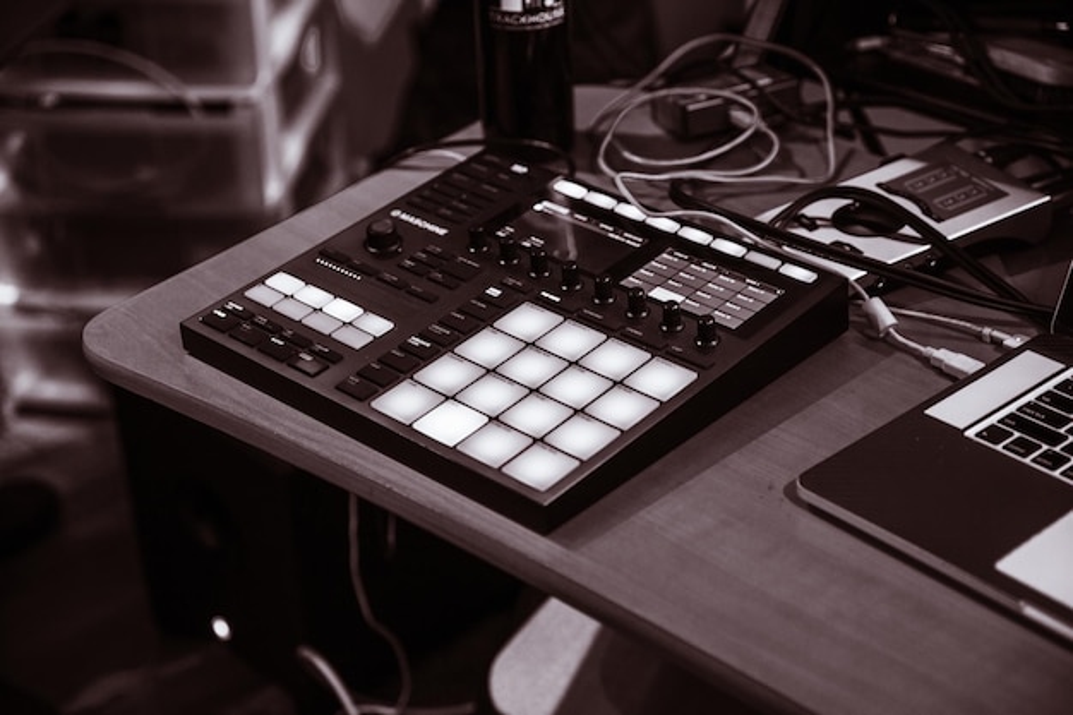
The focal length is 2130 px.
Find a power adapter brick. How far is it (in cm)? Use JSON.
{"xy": [719, 107], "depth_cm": 156.1}
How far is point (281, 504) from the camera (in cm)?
189.9
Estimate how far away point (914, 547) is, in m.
1.165
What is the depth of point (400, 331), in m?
1.293
